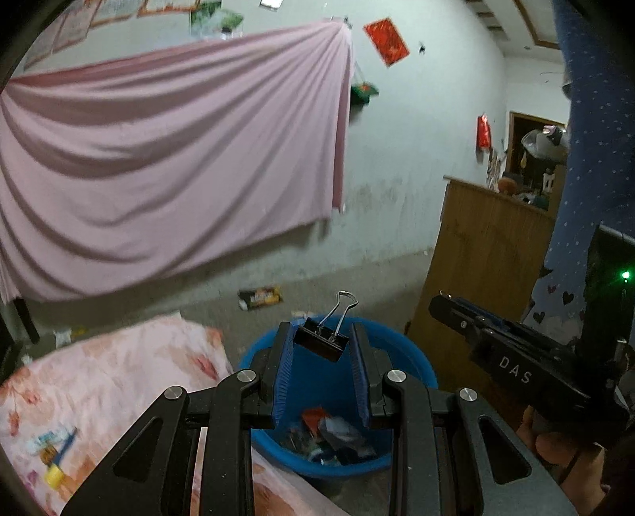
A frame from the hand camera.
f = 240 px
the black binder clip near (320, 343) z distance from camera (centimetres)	11.6
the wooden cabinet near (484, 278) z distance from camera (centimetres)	59.7
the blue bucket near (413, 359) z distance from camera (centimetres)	32.5
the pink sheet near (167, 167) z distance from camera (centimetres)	74.3
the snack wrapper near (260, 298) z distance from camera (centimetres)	120.7
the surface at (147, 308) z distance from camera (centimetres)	95.4
